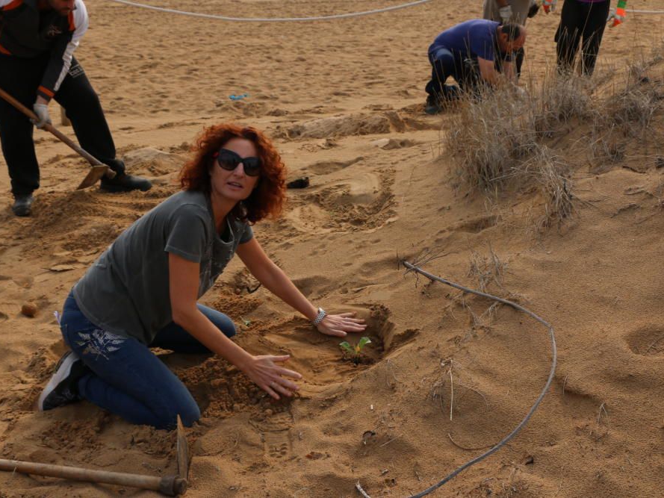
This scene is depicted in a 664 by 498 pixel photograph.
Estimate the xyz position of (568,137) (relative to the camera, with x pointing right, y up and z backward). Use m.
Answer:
(1.24, 0.59, -3.80)

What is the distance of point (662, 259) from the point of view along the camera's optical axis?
110 inches

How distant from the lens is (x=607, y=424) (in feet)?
7.48

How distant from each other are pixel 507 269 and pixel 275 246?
5.00 ft

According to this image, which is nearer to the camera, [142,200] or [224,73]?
[142,200]

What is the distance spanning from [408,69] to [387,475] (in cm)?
719

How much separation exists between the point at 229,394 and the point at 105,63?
23.5 ft

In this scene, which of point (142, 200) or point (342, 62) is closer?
point (142, 200)

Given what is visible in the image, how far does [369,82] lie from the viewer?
824 centimetres

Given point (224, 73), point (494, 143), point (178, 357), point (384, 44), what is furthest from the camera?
point (384, 44)

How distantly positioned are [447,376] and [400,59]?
7.42 metres

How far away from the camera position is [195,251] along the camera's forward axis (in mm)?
2458

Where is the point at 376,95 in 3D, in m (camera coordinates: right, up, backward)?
(0.47, 1.62, -7.64)

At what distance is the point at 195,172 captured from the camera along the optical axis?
8.42 ft

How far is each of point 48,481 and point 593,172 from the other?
2.68 metres

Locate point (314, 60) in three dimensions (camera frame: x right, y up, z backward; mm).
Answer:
(-222, 2434, -9326)

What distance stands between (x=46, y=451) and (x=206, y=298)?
4.16ft

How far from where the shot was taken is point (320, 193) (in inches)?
182

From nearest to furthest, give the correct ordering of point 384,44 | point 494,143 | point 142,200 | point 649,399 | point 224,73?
point 649,399
point 494,143
point 142,200
point 224,73
point 384,44

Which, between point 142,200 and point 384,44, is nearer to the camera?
point 142,200

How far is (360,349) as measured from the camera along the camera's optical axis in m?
3.03

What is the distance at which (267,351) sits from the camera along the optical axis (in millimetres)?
3096

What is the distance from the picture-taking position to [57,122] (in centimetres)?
682
